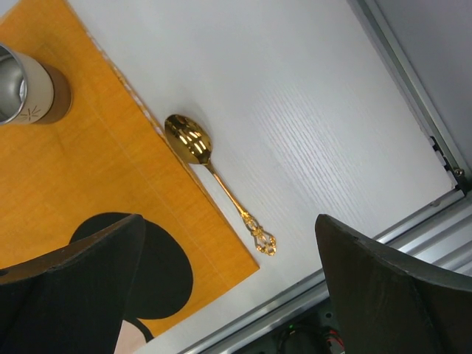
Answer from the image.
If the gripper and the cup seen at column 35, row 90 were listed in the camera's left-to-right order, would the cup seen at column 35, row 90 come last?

No.

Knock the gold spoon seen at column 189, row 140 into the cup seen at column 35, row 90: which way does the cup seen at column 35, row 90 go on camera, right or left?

Left.

